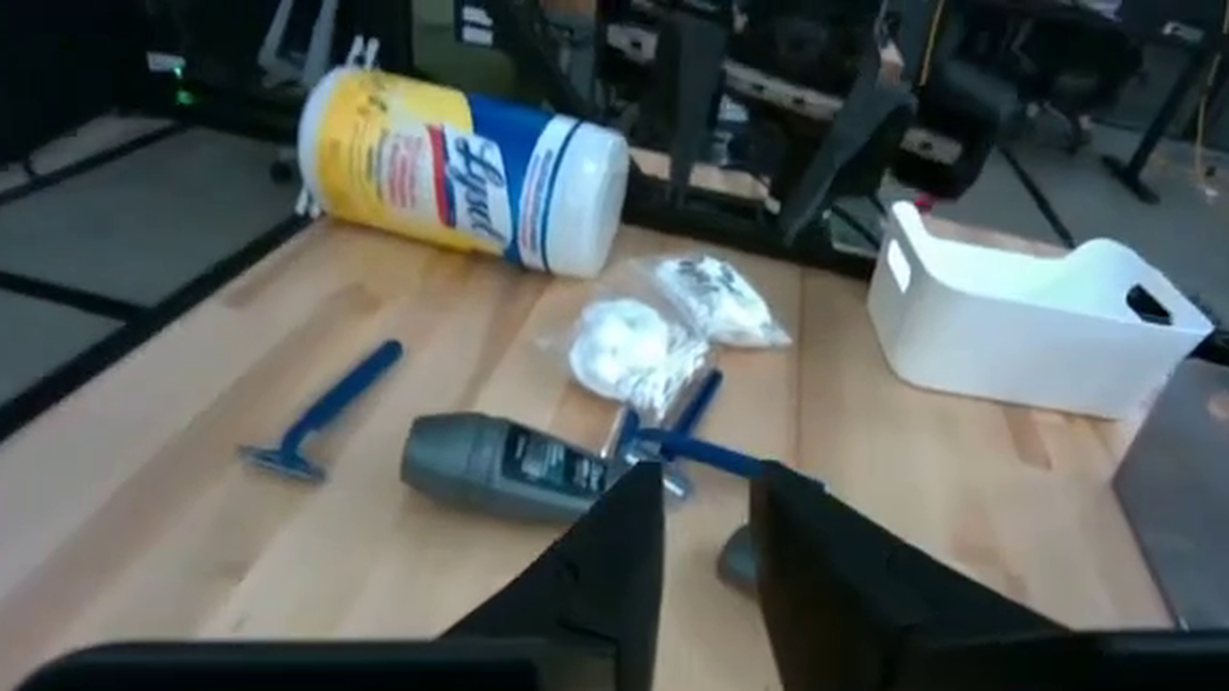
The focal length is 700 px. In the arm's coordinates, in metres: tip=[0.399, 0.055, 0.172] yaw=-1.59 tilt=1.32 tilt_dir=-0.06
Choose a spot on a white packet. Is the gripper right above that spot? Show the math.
White packet: at (697, 279)
Going straight down, the gripper lands: below the image
Error right in the image ≈ 0.037 m
Error up in the image ≈ 0.336 m
Image right, in the arm's axes = (cos(yaw), sin(yaw)) = (cos(-1.59), sin(-1.59)) = (-0.019, -1.000)
Image up, in the arm's axes = (-sin(yaw), cos(yaw)) = (1.000, -0.019)
Move = error right × image right + error up × image up = 0.037 × (-0.019, -1.000) + 0.336 × (1.000, -0.019) = (0.335, -0.043) m
New position = tip + move = (0.399, 0.055) + (0.335, -0.043) = (0.734, 0.012) m
Distance to move = √(0.335² + (-0.043)²) = 0.338 m
Lined up (within 0.02 m)? 0.338 ≥ 0.02, so no
